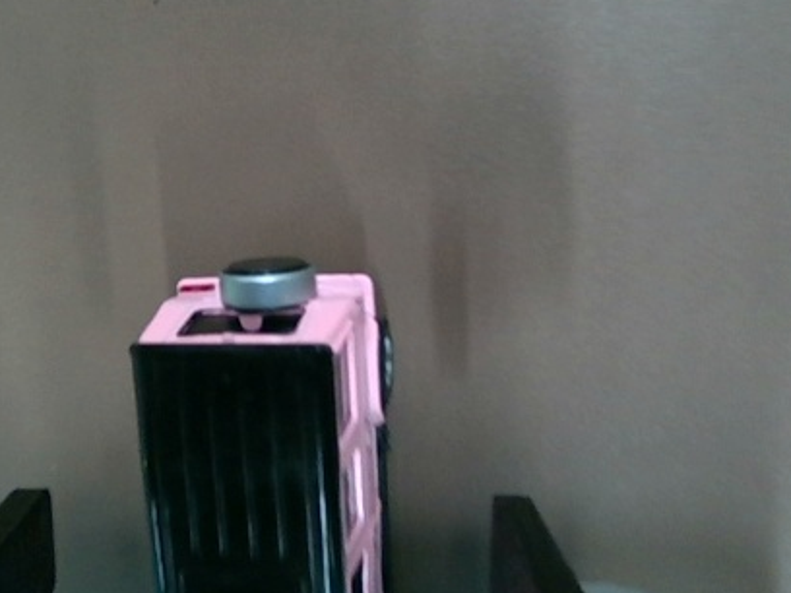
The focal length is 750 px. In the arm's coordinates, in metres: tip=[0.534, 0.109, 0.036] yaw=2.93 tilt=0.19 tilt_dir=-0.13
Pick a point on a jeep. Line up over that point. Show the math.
Jeep: pixel (264, 499)
Going straight down, the gripper lands at: (279, 510)
Gap right in the image ~ 0.002 m
Gap up in the image ~ 0.012 m
Image right, in the arm's axes = (cos(yaw), sin(yaw)) = (cos(2.93), sin(2.93)) = (-0.978, 0.210)
Image up, in the arm's axes = (-sin(yaw), cos(yaw)) = (-0.210, -0.978)
Move = gap right * image right + gap up * image up = 0.002 * (-0.978, 0.210) + 0.012 * (-0.210, -0.978) = (-0.004, -0.011) m
Goal = tip + move = (0.534, 0.109) + (-0.004, -0.011) = (0.530, 0.098) m
Length of the move = sqrt((-0.004)**2 + (-0.011)**2) = 0.012 m
Lined up to begin with (within 0.02 m)? 0.012 < 0.02, so yes
